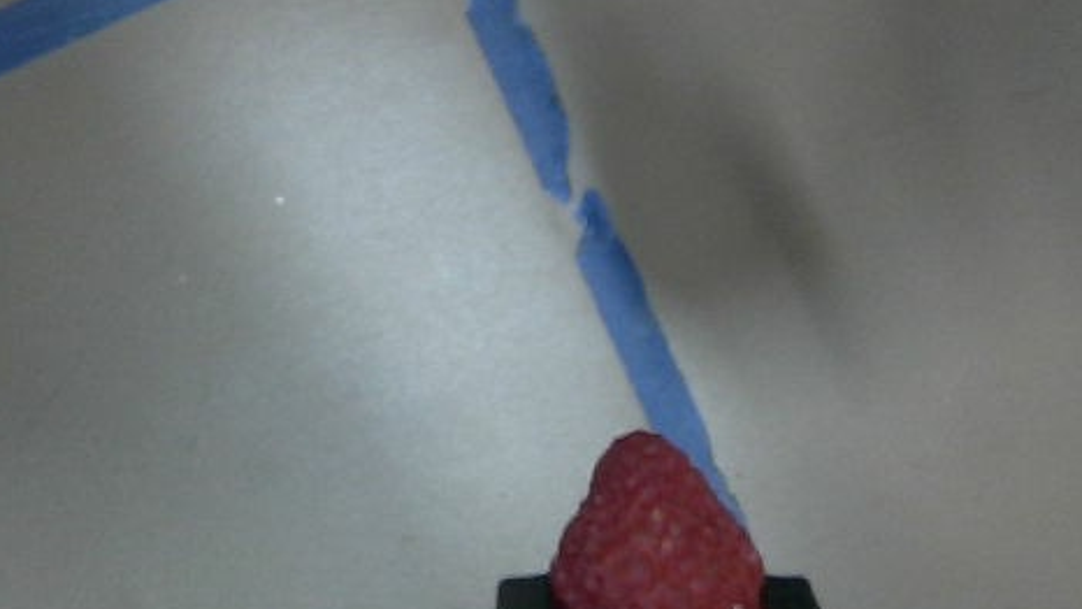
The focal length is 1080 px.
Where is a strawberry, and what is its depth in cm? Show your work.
Location: (658, 568)
Edges: (551, 586), (765, 586)
Apparent span = 765 − 551 = 214 px
Real span ≈ 2.8 cm
Distance = focal length × real span ÷ apparent span = 1080 × 2.8 ÷ 214 = 14.1 cm
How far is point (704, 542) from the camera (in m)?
0.14
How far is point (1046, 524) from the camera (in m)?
0.21
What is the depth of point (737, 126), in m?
0.19
